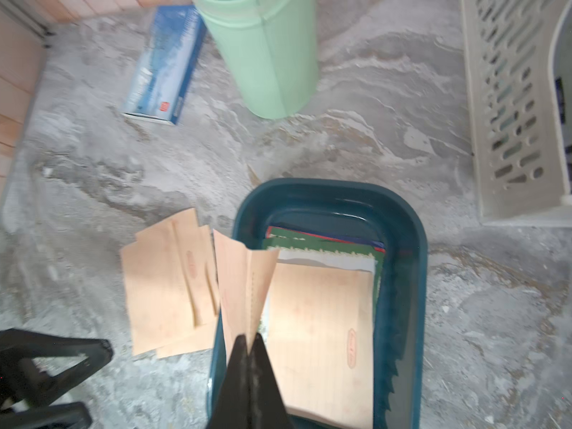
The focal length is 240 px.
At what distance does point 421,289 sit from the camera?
0.670 feet

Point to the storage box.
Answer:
[328, 187]

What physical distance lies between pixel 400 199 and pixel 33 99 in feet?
2.332

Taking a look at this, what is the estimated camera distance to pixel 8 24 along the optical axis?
41.0 cm

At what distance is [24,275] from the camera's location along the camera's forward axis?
0.363 m

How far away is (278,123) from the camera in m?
0.323

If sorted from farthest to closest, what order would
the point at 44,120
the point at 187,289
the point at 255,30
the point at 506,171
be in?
the point at 44,120, the point at 187,289, the point at 506,171, the point at 255,30

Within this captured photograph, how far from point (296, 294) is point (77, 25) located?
670 millimetres

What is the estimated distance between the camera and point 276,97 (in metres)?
0.281

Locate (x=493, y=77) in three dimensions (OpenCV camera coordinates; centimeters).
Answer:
(19.5, -12.3, 26.2)

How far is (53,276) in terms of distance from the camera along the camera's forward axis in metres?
0.350

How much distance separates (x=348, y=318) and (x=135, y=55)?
51.7 centimetres

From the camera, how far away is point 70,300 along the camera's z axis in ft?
1.105

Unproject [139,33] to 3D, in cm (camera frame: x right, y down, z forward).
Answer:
(-27.2, -31.4, 40.3)

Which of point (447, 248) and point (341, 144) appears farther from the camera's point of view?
point (341, 144)

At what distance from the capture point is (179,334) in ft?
0.962

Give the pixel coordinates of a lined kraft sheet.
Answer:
(240, 282)

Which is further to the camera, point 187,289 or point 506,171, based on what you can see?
point 187,289

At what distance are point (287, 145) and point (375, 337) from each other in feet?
0.739
